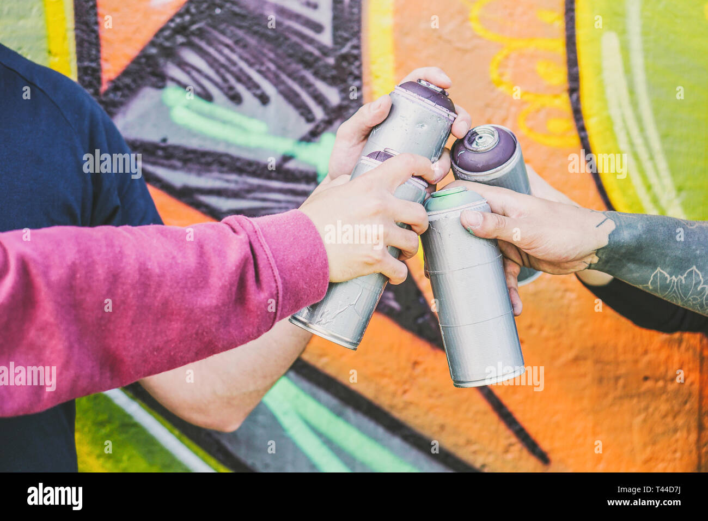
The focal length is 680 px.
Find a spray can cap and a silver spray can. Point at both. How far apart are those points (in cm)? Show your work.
Spray can cap: pixel (483, 149), depth ≈ 63.1 cm
Silver spray can: pixel (470, 294), depth ≈ 59.0 cm
Gap across the image ≈ 13.4 cm
Depth gap = 63.1 - 59.0 = 4.1 cm
Distance = √(gap across the image² + depth gap²) = √(13.4² + 4.1²) = 14.0 cm
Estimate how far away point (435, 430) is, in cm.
92.9
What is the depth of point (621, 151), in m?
0.914
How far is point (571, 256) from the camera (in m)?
0.673
